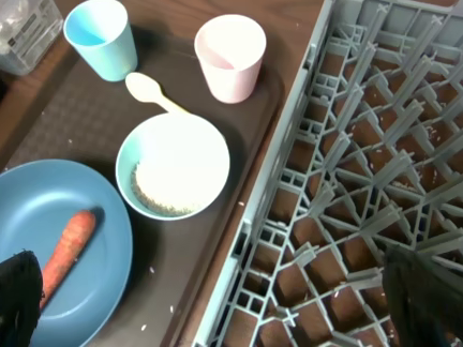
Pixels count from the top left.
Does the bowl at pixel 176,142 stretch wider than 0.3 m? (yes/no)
No
